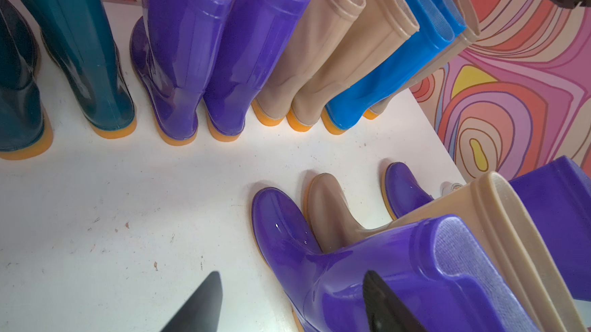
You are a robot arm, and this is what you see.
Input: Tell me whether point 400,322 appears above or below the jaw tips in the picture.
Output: below
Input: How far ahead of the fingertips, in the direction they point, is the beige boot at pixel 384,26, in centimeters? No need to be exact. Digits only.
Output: 27
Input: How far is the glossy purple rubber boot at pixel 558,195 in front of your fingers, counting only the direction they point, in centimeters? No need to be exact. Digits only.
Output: 17
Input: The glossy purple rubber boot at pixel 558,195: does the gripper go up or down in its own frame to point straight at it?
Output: down
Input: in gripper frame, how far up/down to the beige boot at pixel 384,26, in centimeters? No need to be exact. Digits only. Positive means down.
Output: -10
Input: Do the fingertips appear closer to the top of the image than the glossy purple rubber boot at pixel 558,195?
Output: no
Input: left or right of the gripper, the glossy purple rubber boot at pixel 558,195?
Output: right
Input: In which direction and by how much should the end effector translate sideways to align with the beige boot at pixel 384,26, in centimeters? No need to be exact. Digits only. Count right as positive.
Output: +12
